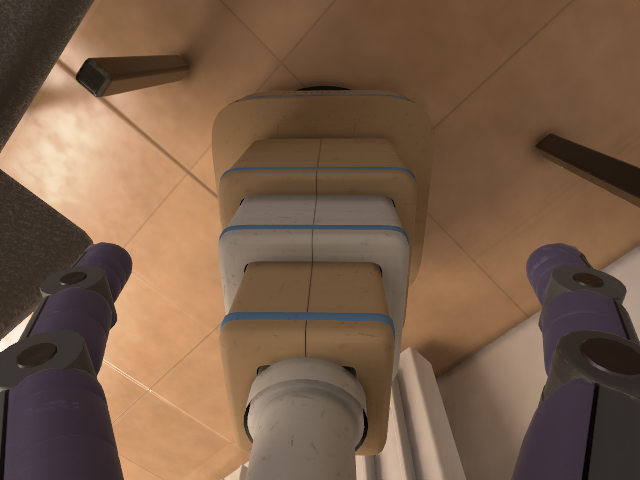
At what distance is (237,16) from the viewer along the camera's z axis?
3.203ft

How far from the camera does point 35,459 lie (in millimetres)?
61

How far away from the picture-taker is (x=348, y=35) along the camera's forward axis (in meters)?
0.986

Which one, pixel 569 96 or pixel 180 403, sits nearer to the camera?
pixel 569 96

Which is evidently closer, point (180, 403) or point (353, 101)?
point (353, 101)

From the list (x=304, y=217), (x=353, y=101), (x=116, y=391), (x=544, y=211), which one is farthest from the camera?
(x=116, y=391)

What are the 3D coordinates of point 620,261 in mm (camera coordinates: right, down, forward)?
(904, 65, 1210)

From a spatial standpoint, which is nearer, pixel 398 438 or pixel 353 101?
pixel 353 101

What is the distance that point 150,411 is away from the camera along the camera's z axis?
1.572 meters

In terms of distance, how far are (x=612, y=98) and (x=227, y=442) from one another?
5.714 ft

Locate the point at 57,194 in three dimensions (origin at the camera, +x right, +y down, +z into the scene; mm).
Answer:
(-779, -135, 1192)

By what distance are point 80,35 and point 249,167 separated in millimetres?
702

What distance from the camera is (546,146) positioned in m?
1.031

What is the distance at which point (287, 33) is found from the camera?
988 mm

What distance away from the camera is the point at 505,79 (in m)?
1.016

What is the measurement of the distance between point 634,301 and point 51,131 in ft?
5.469

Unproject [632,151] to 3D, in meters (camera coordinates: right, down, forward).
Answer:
(0.841, -0.238, 1.082)

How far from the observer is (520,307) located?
51.47 inches

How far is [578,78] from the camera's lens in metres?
1.010

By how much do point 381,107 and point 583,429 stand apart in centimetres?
86.7

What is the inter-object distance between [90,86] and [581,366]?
2.562 feet

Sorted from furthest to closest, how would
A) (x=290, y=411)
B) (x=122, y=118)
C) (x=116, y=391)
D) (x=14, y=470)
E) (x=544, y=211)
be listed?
(x=116, y=391)
(x=544, y=211)
(x=122, y=118)
(x=290, y=411)
(x=14, y=470)

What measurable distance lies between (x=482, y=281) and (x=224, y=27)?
3.388 feet
